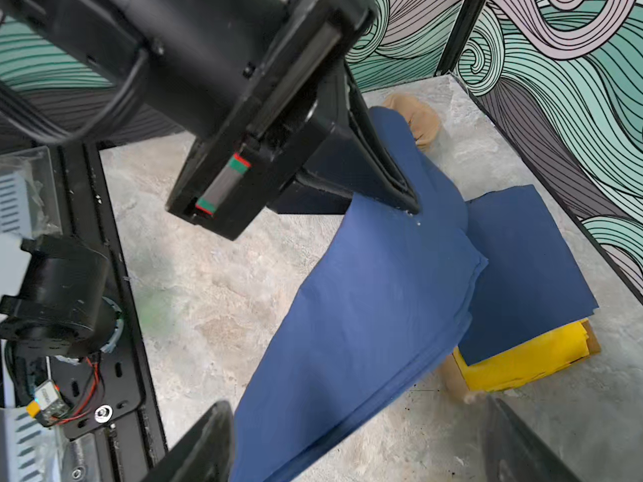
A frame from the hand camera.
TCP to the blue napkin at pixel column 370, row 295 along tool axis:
5.5 centimeters.
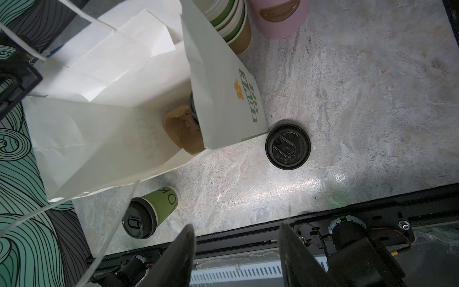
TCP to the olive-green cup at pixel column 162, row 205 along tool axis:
22.2 centimeters.
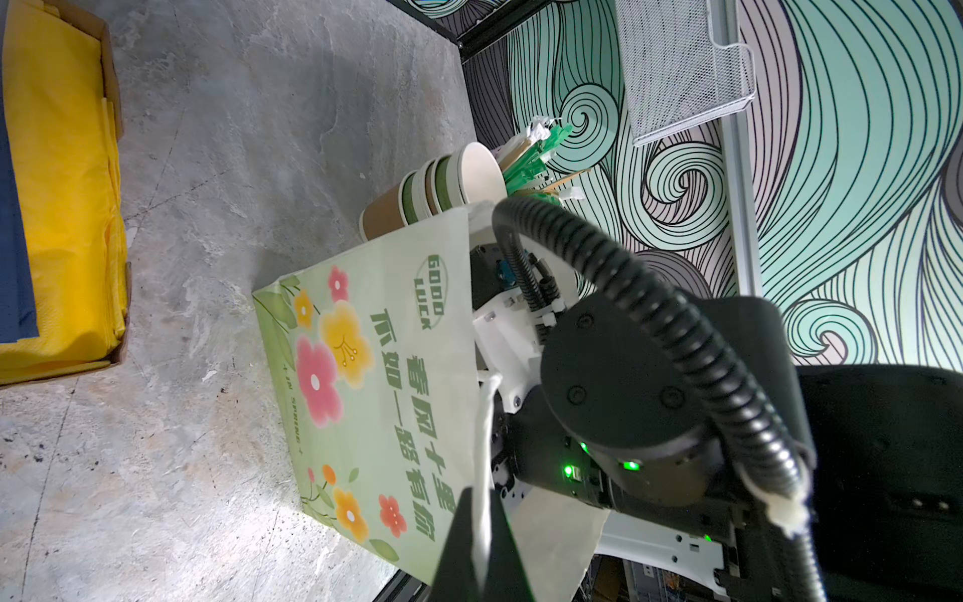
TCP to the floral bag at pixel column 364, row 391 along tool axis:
10.5 centimeters.
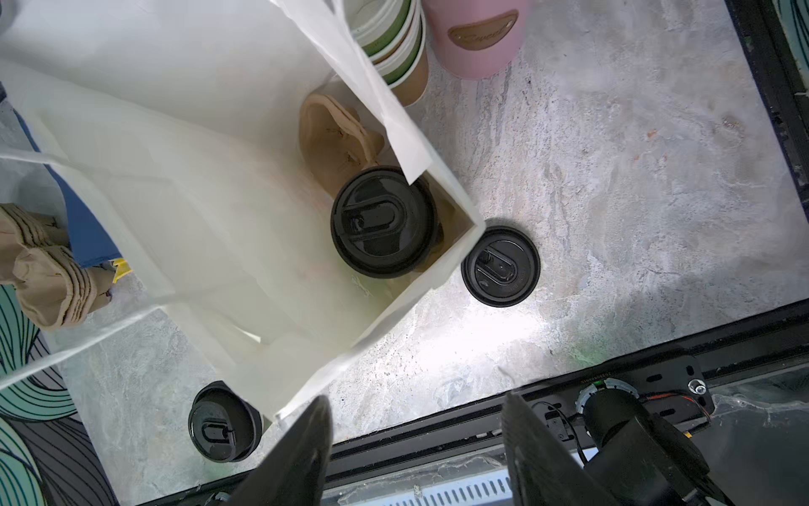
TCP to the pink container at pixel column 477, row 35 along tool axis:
23.2 centimeters.
